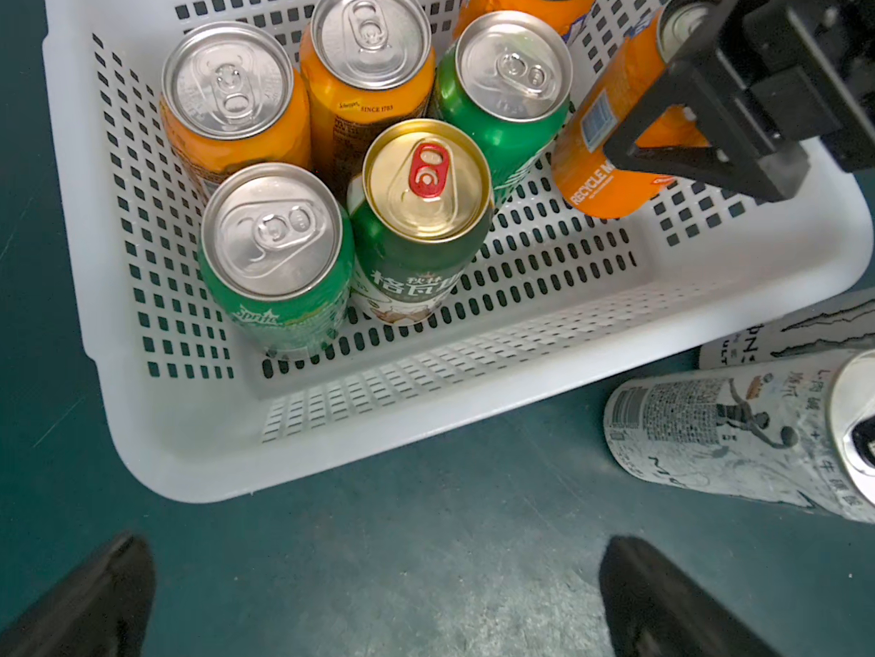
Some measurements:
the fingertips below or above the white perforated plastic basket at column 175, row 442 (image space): below
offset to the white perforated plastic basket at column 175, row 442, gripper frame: left 8 cm, down 5 cm, forward 8 cm
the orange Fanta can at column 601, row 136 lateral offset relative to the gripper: right 11 cm
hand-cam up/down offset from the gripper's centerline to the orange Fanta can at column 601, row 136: up 4 cm
